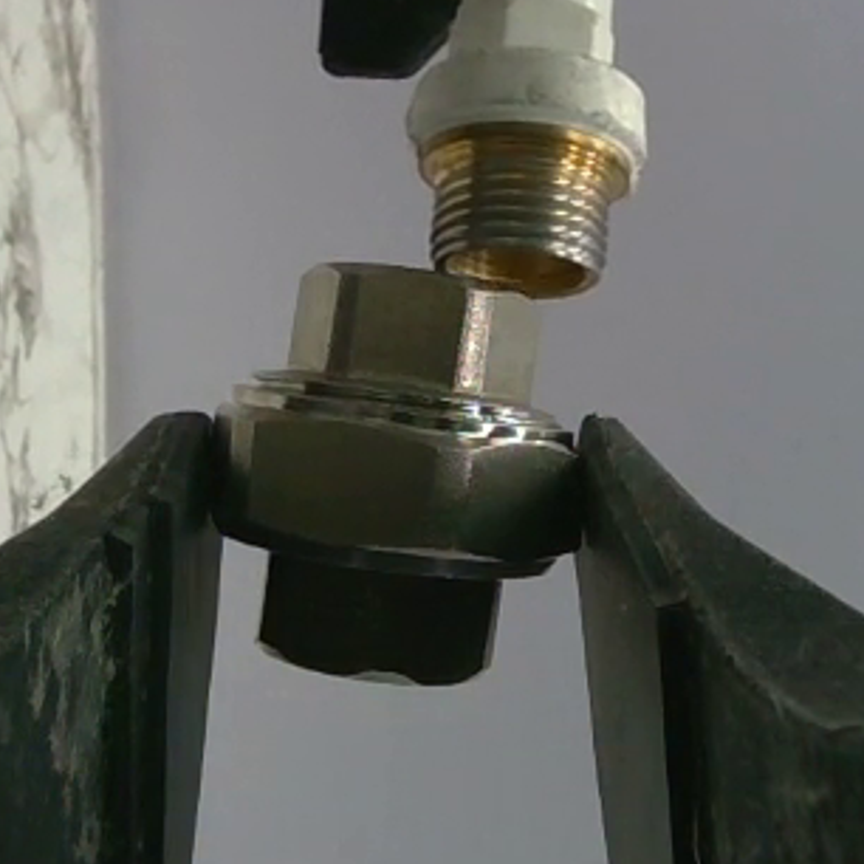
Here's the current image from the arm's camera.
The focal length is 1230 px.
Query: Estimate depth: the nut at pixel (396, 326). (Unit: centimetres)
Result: Around 12.9 cm.
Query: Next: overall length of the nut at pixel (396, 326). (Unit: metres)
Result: Around 0.026 m.
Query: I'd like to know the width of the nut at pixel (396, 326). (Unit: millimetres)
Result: Around 12 mm.
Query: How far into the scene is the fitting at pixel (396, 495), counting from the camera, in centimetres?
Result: Around 12.0 cm.
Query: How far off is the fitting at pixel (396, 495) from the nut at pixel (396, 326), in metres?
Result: Around 0.018 m.
